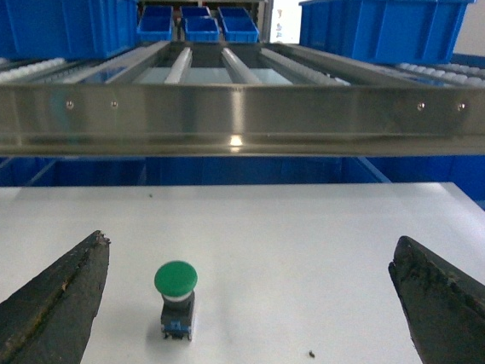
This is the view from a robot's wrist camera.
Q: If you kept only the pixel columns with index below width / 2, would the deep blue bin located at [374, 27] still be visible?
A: No.
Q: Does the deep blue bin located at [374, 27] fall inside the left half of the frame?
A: No.
